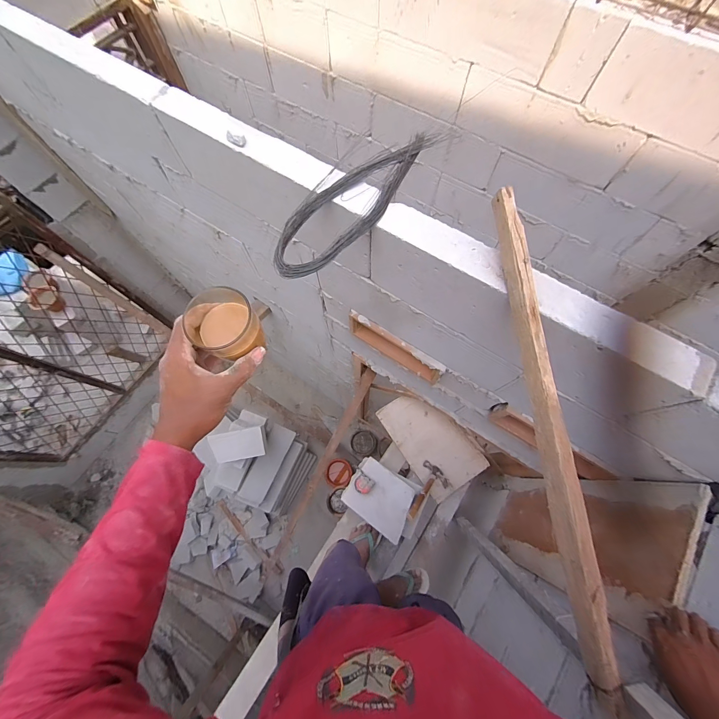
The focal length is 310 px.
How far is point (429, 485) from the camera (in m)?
1.24
